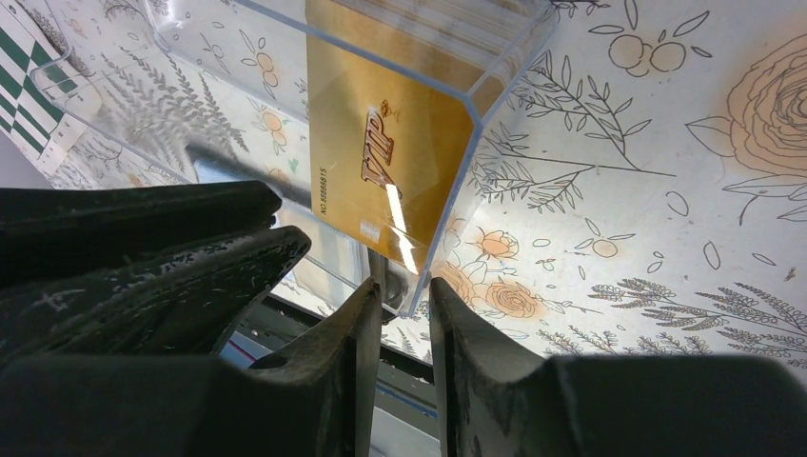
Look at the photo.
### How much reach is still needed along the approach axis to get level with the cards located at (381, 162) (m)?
0.015

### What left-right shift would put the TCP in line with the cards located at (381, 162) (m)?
left 0.007

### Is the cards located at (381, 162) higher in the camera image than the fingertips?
yes

